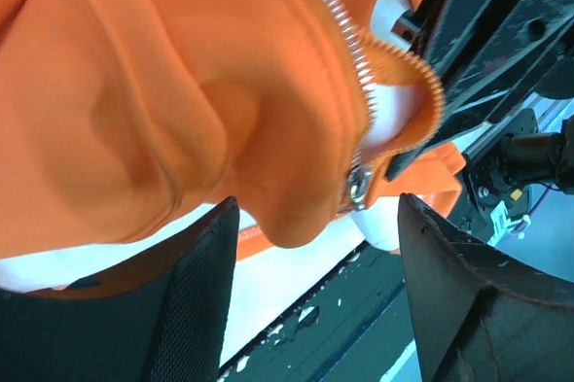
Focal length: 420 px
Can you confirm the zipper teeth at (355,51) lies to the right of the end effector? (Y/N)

Y.

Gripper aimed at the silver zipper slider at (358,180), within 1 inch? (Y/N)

Y.

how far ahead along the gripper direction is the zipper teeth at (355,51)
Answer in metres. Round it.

Depth-wise, along the approach, the zipper teeth at (355,51) lies in front of the fingers by 0.03 metres.

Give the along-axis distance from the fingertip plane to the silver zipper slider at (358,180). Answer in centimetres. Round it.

The silver zipper slider at (358,180) lies ahead of the gripper tips, along the gripper axis, by 1 centimetre.

